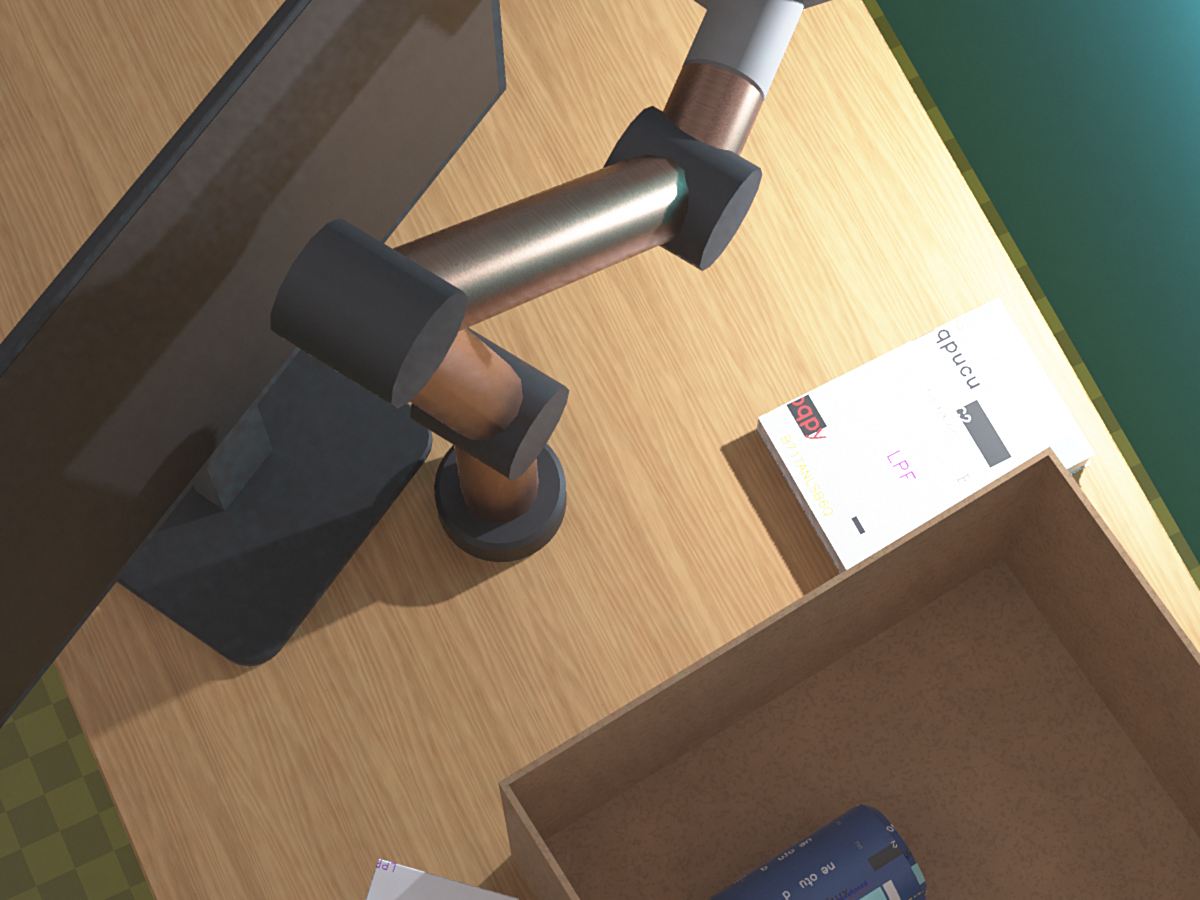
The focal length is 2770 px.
Prompt: Distance between the monitor @ column 200, row 349 and the book @ column 918, row 432 please
Give it in cm. Digits only.
Response: 53

Prompt: Please compute the straight-line distance between point column 363, row 484 and point column 604, row 707. Give it in cm. Digits only.
Response: 23

Prompt: farther from camera: the monitor @ column 200, row 349 than point column 678, row 391? Answer yes or no.
Response: no

Prompt: Estimate depth: point column 1138, row 604. Give it in cm. Digits only.
Response: 171

Prompt: Taking 90cm as the threshold, is the book @ column 918, row 432 beyond it from the camera? Answer yes or no.
Response: yes

